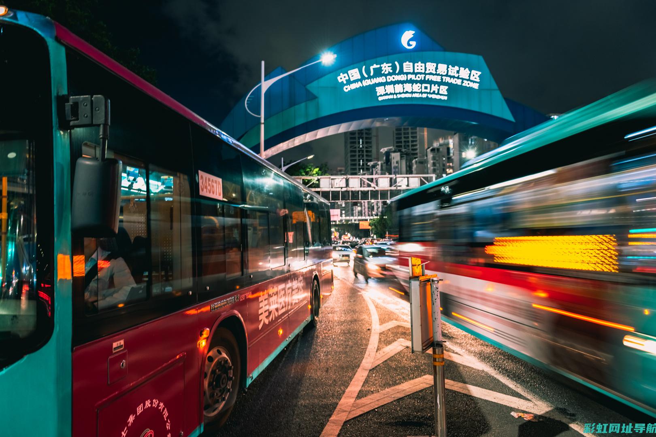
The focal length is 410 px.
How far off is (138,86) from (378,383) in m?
4.55

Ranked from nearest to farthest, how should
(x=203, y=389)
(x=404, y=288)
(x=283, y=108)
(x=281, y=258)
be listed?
1. (x=203, y=389)
2. (x=281, y=258)
3. (x=404, y=288)
4. (x=283, y=108)

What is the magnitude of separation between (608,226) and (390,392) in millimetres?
3155

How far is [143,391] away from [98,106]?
1.86 metres

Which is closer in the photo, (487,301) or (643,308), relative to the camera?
(643,308)

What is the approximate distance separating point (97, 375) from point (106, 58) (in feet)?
6.62

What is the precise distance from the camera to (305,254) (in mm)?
8586

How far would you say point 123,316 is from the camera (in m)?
2.61

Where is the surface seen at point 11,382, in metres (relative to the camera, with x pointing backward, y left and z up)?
(-2.06, 1.61, -0.83)

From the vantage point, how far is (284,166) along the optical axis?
31672mm

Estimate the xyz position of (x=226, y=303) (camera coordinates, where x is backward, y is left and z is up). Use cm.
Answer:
(-420, 105, -88)

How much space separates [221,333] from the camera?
13.7ft

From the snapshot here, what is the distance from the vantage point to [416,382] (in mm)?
5539

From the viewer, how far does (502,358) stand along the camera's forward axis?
660cm

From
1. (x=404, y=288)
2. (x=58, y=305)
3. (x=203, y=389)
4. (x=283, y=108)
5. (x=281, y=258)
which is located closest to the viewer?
(x=58, y=305)

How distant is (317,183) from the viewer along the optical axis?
43.1 m

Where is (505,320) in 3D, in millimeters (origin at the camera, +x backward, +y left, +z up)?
(-6051, -2651, -1520)

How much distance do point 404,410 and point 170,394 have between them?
2676mm

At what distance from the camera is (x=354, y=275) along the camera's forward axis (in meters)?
22.1

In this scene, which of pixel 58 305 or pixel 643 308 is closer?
pixel 58 305

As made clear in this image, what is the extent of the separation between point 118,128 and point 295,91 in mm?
26405

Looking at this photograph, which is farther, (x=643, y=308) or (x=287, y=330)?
(x=287, y=330)

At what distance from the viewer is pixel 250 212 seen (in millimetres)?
5121
